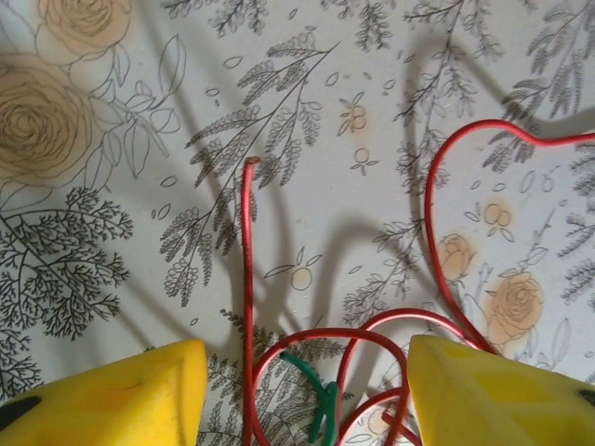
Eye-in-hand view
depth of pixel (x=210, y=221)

approximately 0.126 m

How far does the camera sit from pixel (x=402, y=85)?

approximately 0.143 m

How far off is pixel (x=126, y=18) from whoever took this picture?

approximately 0.119 m

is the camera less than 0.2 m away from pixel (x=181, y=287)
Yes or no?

yes

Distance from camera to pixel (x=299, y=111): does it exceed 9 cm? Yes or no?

yes

